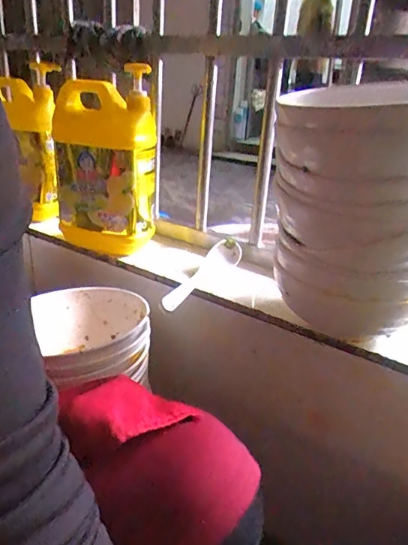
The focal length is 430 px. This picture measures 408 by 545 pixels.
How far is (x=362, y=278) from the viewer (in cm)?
40.4

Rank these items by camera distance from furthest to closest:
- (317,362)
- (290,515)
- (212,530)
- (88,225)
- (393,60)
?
(88,225) → (290,515) → (317,362) → (393,60) → (212,530)

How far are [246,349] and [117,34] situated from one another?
501 millimetres

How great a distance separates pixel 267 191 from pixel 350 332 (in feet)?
0.80

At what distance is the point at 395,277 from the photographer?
0.40 m

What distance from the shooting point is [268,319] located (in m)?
0.51

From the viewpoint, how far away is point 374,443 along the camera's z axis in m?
0.47

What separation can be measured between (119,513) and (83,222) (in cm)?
45.2

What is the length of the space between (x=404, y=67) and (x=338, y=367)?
1.017 ft

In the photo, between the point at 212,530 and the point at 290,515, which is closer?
the point at 212,530

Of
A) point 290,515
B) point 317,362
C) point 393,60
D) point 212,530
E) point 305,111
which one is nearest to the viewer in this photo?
point 212,530

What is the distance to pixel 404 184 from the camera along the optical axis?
0.37 m

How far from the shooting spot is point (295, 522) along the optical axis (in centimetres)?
55.3

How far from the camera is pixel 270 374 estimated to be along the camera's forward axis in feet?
1.78

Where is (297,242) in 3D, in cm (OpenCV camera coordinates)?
(9.4, -3.0, 43.3)

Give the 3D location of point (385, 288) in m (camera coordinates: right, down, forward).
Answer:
(0.170, 0.015, 0.403)

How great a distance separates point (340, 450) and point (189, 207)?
1.70m

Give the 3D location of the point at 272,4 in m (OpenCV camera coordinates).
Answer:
(0.086, -0.336, 0.539)

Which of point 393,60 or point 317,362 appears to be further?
point 317,362

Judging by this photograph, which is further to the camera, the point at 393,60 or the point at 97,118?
the point at 97,118

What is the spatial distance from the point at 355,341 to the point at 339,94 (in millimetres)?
309

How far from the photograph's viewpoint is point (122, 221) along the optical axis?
2.023 ft

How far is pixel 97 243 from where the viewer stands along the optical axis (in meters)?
0.64
